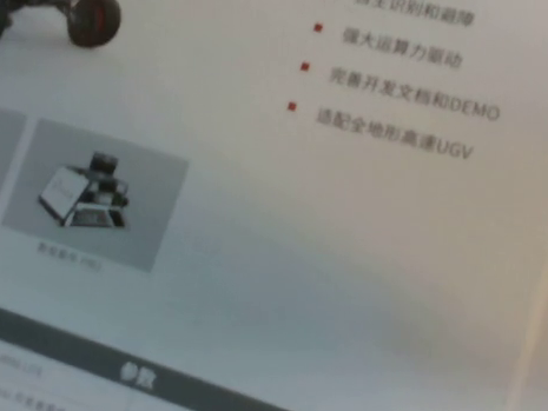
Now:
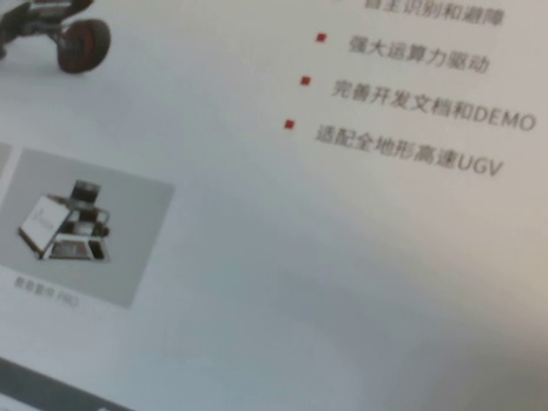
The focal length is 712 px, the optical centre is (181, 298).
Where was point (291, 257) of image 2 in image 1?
[271, 221]
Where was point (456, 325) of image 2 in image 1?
[412, 275]
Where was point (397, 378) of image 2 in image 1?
[366, 321]
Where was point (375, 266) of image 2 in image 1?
[343, 228]
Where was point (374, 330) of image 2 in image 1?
[344, 281]
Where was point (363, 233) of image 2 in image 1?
[332, 200]
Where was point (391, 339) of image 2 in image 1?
[359, 289]
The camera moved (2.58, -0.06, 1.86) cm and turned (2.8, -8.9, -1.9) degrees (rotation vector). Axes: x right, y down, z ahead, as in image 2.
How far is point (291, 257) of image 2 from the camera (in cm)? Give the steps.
Same point in image 1: (271, 221)
Lens distortion: small
Without the rotation = (271, 221) rotated by (-2.8, 8.9, 1.9) degrees = (388, 259)
Shift in x = 388 - 291 = 97 px
Pixels from centre = 388 - 181 = 207 px
Depth = (focal length * move right - pixels from centre * move ahead) / shift = (712 * 2.58 - 207 * 1.86) / 97 = (1836.96 - 385.02) / 97 = 1451.94 / 97 = 15.0 cm
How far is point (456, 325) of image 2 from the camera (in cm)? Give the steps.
Same point in image 1: (412, 275)
Lens distortion: small
Without the rotation = (412, 275) rotated by (-2.8, 8.9, 1.9) degrees = (542, 320)
Shift in x = 542 - 456 = 86 px
Pixels from centre = 542 - 181 = 361 px
Depth = (focal length * move right - pixels from centre * move ahead) / shift = (712 * 2.58 - 361 * 1.86) / 86 = (1836.96 - 671.46) / 86 = 1165.5 / 86 = 13.6 cm
